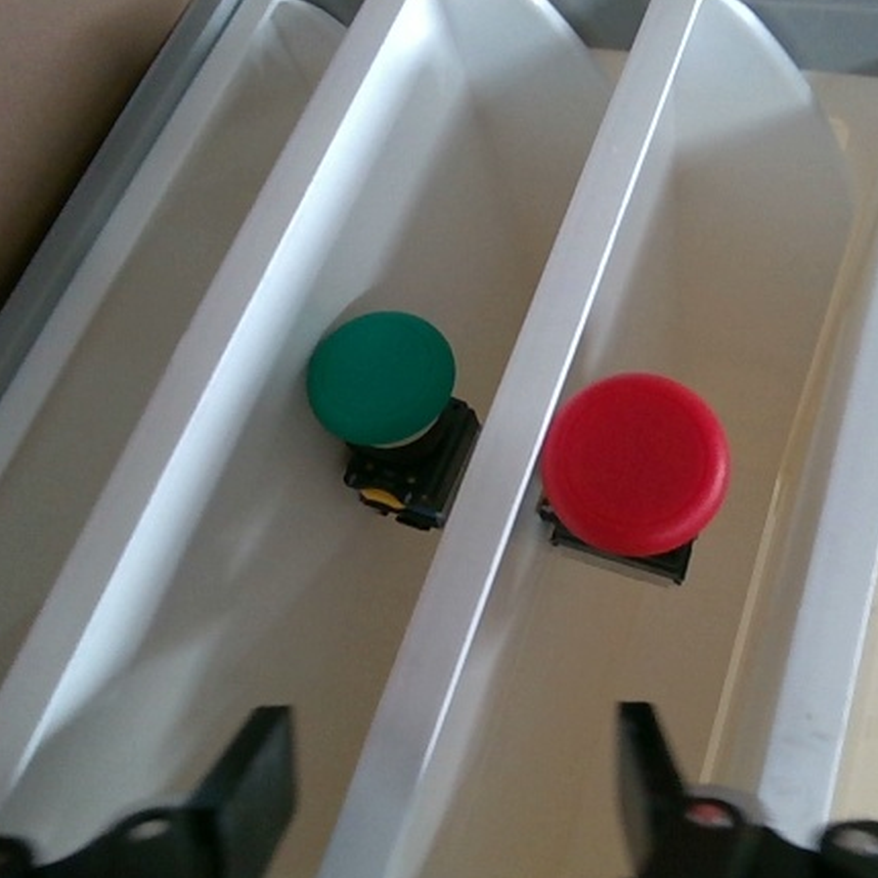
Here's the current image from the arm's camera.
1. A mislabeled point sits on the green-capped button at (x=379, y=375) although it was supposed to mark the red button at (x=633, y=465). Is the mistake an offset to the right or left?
Left.
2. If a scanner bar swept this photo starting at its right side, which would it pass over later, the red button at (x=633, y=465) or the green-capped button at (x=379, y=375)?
The green-capped button.
